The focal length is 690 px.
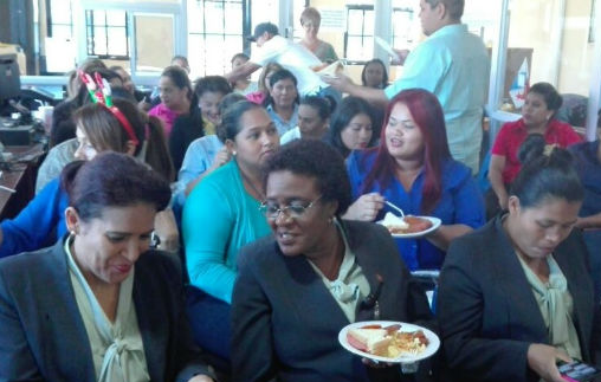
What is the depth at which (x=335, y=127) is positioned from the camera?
356 centimetres

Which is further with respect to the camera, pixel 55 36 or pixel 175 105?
pixel 55 36

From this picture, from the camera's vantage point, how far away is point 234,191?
7.37 ft

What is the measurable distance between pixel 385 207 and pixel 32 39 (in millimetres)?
6246

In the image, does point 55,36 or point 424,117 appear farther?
point 55,36

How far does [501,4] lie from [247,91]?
2220mm

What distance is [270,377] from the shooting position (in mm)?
1671

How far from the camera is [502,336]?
68.7 inches

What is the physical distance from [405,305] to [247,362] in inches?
17.4

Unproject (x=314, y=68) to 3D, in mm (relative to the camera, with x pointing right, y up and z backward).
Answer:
(75, 679, -3778)

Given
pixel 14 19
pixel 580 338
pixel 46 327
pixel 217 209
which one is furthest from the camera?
pixel 14 19

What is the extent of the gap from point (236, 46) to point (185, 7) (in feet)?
6.09

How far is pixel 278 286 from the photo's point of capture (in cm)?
167

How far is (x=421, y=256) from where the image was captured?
2.44 m

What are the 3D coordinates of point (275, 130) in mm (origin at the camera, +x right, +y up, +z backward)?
(-94, 224, -2550)

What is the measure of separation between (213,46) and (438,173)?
6760 mm

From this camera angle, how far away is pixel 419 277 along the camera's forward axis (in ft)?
7.37

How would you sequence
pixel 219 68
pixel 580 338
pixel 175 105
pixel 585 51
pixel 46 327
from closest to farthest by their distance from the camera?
pixel 46 327
pixel 580 338
pixel 175 105
pixel 585 51
pixel 219 68

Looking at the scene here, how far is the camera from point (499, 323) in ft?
5.69

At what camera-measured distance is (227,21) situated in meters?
8.90

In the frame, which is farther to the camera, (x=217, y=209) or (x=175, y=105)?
(x=175, y=105)

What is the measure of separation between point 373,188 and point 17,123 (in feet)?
10.4

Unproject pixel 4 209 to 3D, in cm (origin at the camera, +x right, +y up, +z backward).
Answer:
(-129, -8, -302)
